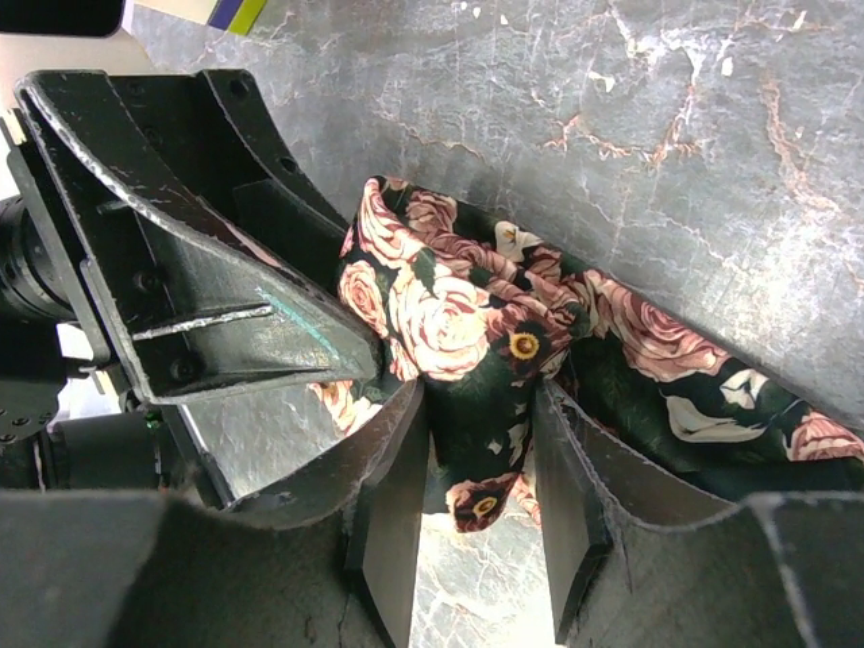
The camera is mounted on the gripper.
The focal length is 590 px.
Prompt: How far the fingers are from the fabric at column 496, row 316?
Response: The fabric at column 496, row 316 sits 2.7 cm from the gripper's fingertips.

